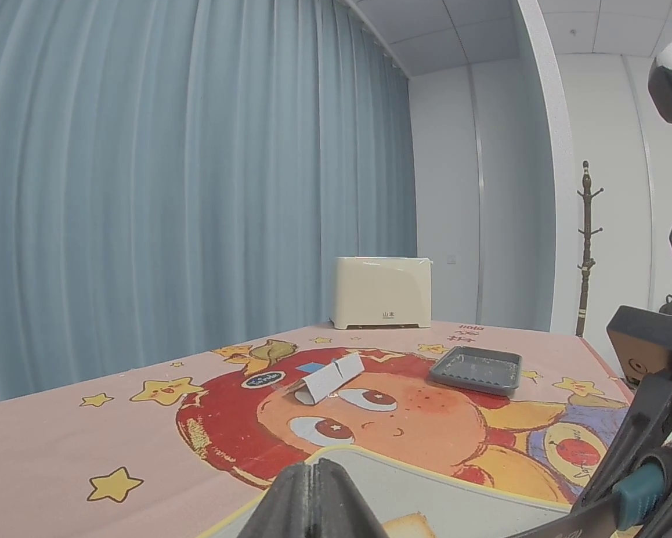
Now determine: point (372, 441) or the dark square plate at pixel (474, 370), which is farther from the camera?
The dark square plate at pixel (474, 370).

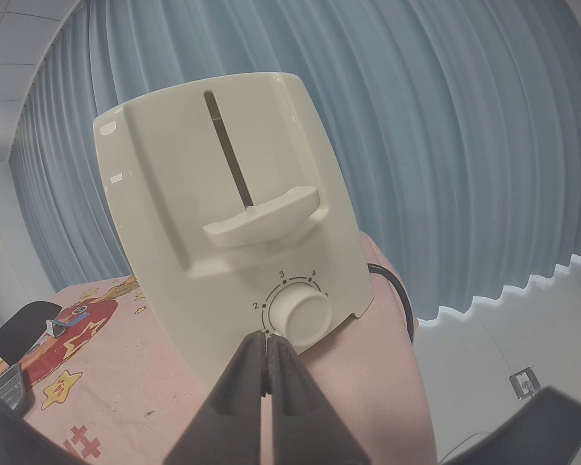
Now determine: point (270, 44) or the dial at pixel (300, 316), which is farther from the camera?
Point (270, 44).

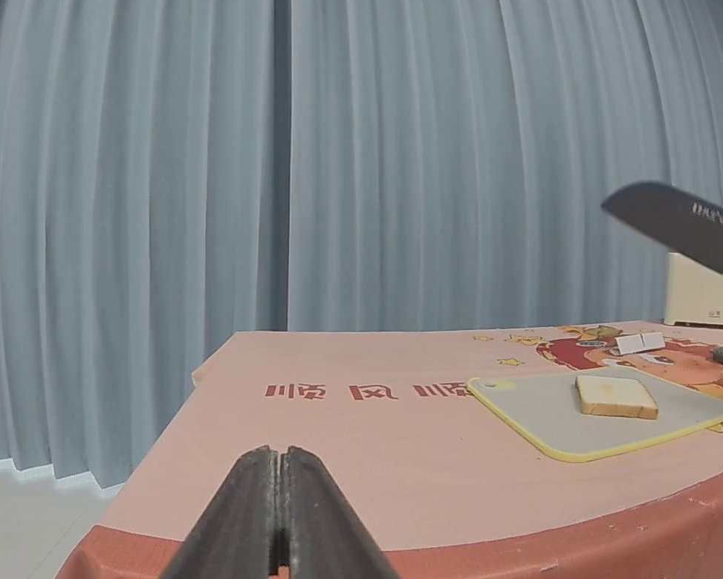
Now determine: point (550, 372) or point (401, 103), which is farther from the camera?
Point (401, 103).

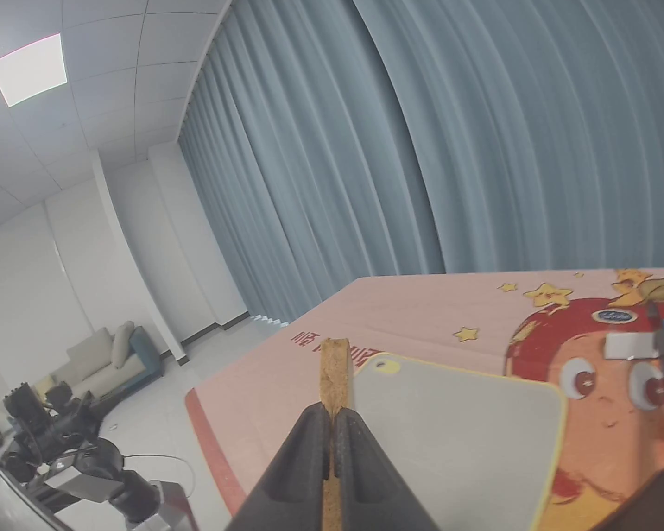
Now determine: the bread at pixel (335, 369) or the board at pixel (464, 449), which is farther from the camera?
The board.

